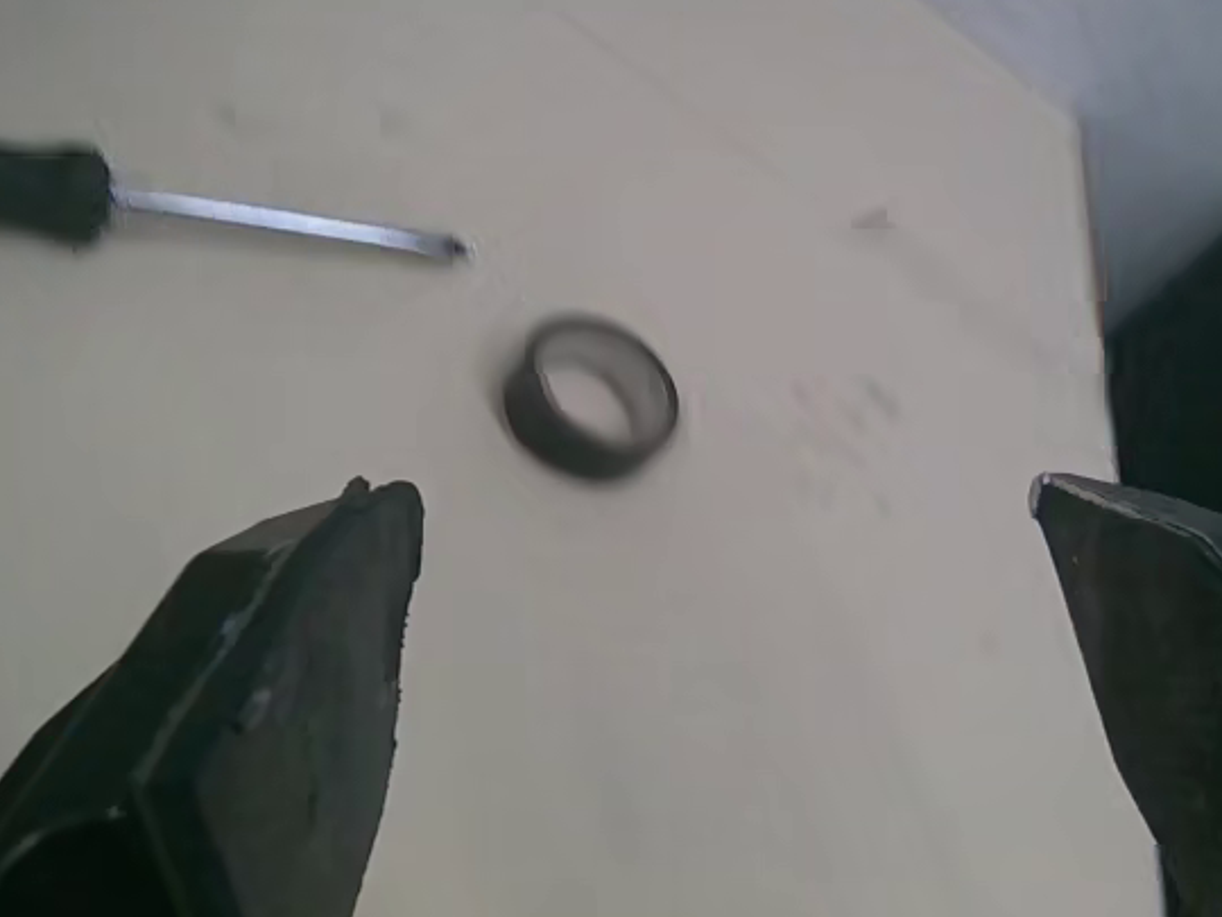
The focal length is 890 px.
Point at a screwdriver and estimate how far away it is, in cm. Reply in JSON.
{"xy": [53, 193], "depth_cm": 20.3}
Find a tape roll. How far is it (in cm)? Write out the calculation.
Position in the image: (596, 347)
Edges: (530, 340), (648, 458)
Span in the image = √((648 − 530)² + (458 − 340)²) = 167 px
True span ≈ 4.7 cm
Depth = focal length × true span / span in the image = 890 × 4.7 / 167 = 25.0 cm
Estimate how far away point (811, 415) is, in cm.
32.4
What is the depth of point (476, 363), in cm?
25.6
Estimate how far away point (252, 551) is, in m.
0.07
